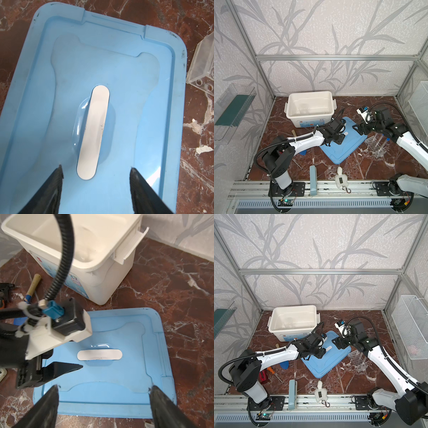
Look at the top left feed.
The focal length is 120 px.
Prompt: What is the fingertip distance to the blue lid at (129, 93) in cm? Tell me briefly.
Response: About 11.8 cm from the blue lid at (129, 93).

